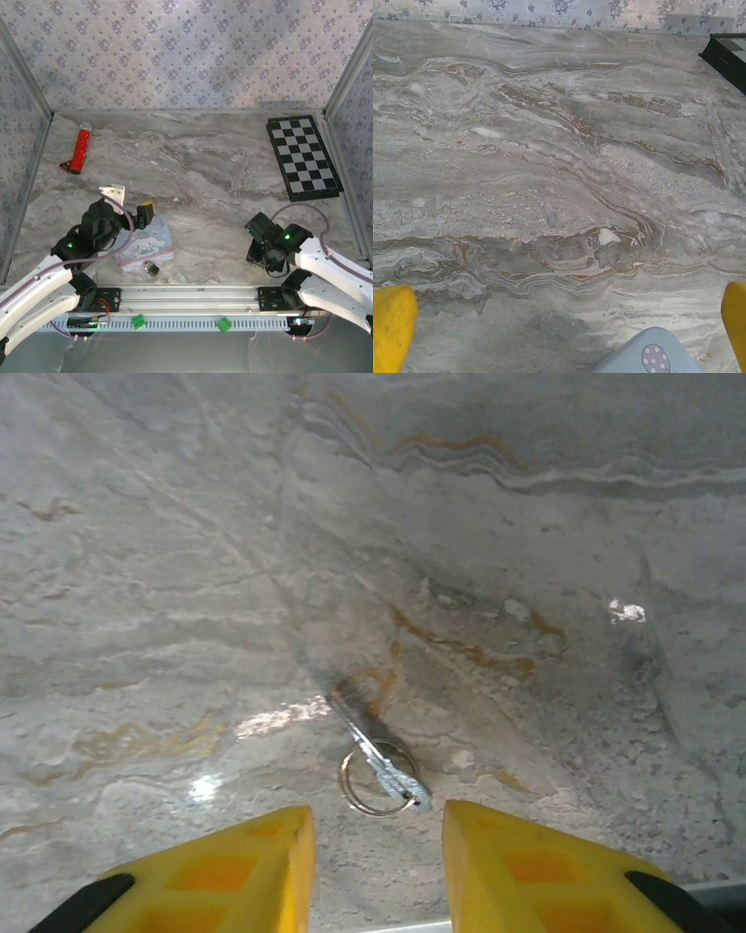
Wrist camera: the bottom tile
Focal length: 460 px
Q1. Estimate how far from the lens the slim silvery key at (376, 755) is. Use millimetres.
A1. 121 mm

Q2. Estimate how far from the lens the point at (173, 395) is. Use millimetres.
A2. 97 mm

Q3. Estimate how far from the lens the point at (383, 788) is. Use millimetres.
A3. 125 mm

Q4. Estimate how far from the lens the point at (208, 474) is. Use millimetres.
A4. 102 mm

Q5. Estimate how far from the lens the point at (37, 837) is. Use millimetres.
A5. 157 mm

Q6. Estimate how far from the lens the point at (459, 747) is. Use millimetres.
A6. 116 mm

